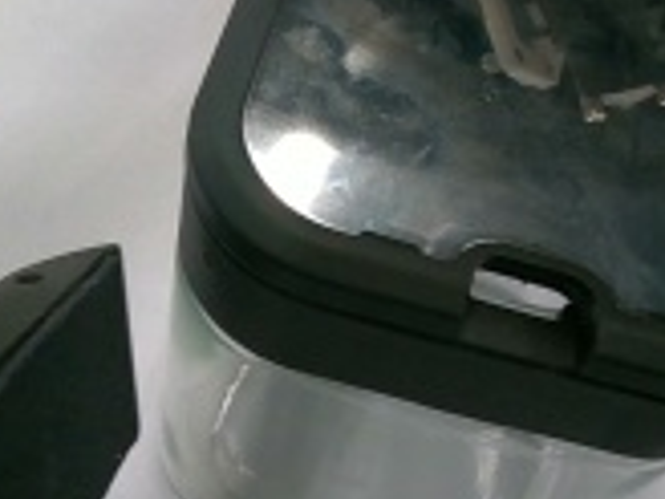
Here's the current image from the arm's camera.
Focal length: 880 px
What's the distance from my viewpoint to point (362,144)?
9.2 cm
How far away from the viewer does point (468,286) sit?
8.5 cm
What is the distance between the camera and point (602,257)?
8.8 cm
Depth to point (553,371), please.
8.5 cm
Calculate the distance from point (602,257) to point (508,371).
1.5 cm
what is distance of point (277,192) to the camera
8.6 cm
Any idea how far point (553,371) is from point (521,423)?
1.1 cm
